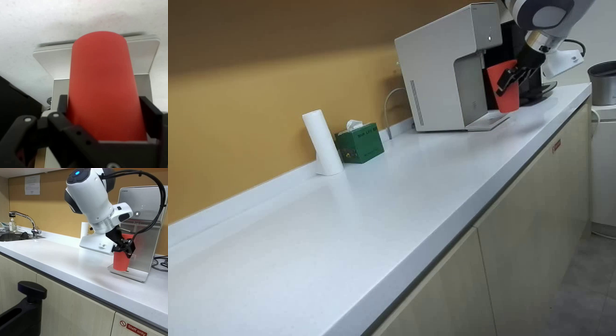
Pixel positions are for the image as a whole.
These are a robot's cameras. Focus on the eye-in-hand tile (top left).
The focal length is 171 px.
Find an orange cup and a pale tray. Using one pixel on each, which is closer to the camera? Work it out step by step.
Orange cup: at (101, 77), depth: about 15.1 cm
Pale tray: at (143, 55), depth: about 25.3 cm
Comparison: 15.1 < 25.3
Closer: orange cup
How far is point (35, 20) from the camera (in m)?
0.233
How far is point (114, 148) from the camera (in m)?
0.091
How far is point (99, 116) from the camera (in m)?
0.134
